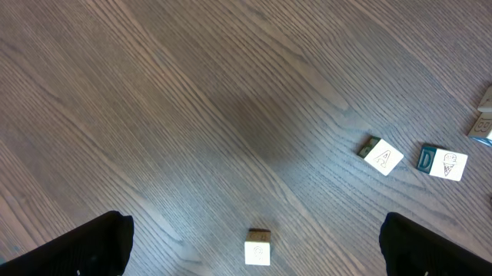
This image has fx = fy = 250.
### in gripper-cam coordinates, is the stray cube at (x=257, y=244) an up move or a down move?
Down.

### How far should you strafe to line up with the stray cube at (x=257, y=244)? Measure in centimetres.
Right by 1.3 cm.

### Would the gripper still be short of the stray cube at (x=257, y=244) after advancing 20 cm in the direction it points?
No.

